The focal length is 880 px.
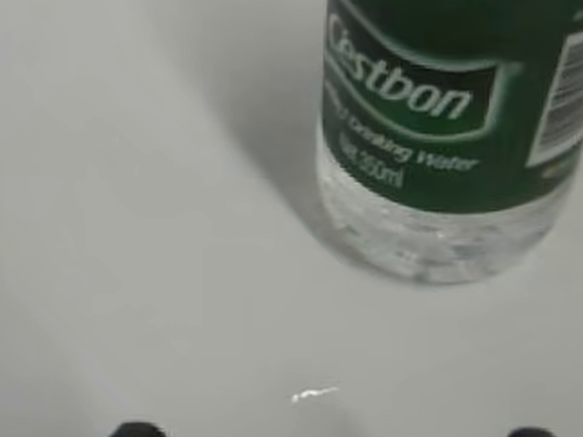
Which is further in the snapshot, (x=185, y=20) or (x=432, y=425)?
(x=185, y=20)

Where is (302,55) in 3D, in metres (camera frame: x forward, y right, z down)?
(0.261, 0.003, -0.048)

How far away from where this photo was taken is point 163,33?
0.26m

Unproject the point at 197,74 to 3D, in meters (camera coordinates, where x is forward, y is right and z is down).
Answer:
(0.250, -0.026, -0.040)

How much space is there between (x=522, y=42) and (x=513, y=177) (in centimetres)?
3.2

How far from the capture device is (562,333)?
0.643ft

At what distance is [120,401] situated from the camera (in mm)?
176

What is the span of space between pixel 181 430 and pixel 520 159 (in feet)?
0.27

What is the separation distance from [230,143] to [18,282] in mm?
66

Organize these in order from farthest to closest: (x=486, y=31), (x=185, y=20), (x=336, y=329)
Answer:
(x=185, y=20) → (x=336, y=329) → (x=486, y=31)

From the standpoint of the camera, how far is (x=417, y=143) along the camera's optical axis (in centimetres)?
16.3

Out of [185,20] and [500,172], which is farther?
[185,20]

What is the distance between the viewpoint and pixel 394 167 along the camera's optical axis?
6.70 inches

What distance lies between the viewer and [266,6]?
0.28 m

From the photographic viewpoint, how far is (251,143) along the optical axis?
0.764ft

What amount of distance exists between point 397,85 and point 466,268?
0.05m

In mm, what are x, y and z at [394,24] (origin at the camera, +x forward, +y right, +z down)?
(149, 17, -33)

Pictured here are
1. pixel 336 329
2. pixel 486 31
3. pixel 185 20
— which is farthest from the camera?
pixel 185 20

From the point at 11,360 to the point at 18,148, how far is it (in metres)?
0.06

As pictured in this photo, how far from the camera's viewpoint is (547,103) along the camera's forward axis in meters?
0.16

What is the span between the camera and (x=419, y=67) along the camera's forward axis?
15.2cm

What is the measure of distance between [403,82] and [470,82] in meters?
0.01

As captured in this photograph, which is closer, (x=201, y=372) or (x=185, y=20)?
(x=201, y=372)
